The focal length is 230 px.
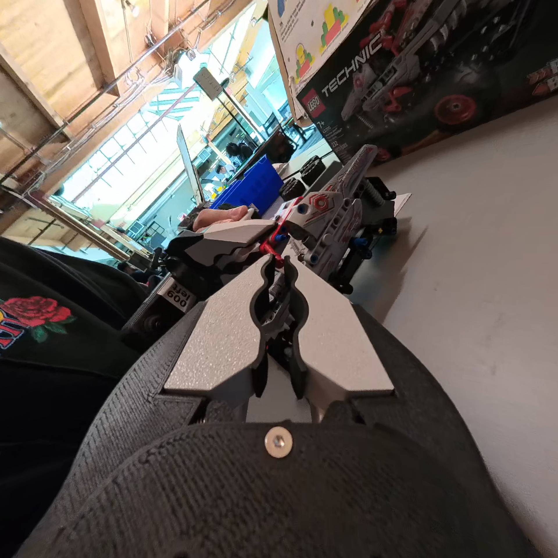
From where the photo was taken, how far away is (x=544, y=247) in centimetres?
12.4

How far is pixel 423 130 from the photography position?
0.26 m

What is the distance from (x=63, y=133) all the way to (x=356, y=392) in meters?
5.92

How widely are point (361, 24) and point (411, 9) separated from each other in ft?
0.15

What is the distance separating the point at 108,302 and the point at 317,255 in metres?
0.30

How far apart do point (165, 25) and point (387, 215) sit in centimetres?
615.9

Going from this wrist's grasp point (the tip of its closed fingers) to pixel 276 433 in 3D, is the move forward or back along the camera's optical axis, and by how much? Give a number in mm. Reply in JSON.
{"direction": "back", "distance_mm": 101}

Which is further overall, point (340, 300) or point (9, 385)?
point (9, 385)

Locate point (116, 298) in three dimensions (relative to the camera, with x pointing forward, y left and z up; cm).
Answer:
(33.9, 23.5, -2.8)

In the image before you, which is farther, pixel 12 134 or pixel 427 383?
pixel 12 134

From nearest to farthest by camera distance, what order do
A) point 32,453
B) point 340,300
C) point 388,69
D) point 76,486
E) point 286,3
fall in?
1. point 76,486
2. point 340,300
3. point 32,453
4. point 388,69
5. point 286,3

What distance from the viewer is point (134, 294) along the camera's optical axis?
0.36 meters

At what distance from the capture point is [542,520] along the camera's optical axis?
0.247 ft

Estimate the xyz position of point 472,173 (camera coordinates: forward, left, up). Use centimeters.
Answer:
(19.5, -16.1, 8.7)

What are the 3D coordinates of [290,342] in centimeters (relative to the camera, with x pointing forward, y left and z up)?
(18.5, -0.9, -5.0)

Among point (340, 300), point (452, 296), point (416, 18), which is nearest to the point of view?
point (340, 300)

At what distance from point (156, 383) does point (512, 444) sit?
130 millimetres

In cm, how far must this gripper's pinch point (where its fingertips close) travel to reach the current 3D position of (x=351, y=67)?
25.0

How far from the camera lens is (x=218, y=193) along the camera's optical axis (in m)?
4.69

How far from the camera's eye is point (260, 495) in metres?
0.04

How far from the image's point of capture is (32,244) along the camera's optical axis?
474.7cm

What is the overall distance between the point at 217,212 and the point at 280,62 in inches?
18.84

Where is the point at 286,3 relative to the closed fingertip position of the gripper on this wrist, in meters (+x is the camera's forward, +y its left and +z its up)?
(0.271, -0.013, 0.485)

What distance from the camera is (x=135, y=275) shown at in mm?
3121

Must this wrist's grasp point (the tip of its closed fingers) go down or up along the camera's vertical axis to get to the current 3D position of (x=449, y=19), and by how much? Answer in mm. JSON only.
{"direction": "up", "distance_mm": 190}

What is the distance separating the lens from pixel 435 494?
0.04 meters

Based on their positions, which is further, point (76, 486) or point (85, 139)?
point (85, 139)
